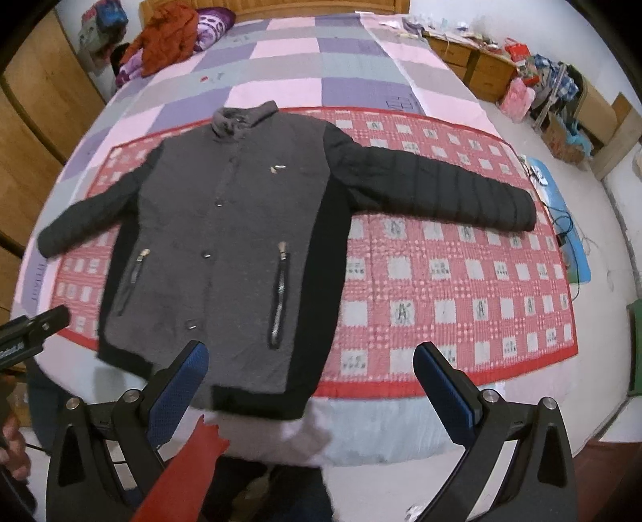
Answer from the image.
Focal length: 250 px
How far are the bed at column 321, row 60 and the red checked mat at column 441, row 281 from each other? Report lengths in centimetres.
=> Roughly 97.2 cm.
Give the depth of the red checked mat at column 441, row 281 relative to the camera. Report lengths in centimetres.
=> Roughly 42.1 cm.
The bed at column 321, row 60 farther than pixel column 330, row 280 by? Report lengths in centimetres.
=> Roughly 34.1 cm.
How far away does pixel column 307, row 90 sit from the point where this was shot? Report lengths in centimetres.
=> Roughly 65.5 cm.
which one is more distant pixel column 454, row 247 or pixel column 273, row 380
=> Pixel column 454, row 247.
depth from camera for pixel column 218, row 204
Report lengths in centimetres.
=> Roughly 46.9 cm.
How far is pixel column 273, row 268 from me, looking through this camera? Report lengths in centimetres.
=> Roughly 41.0 cm.
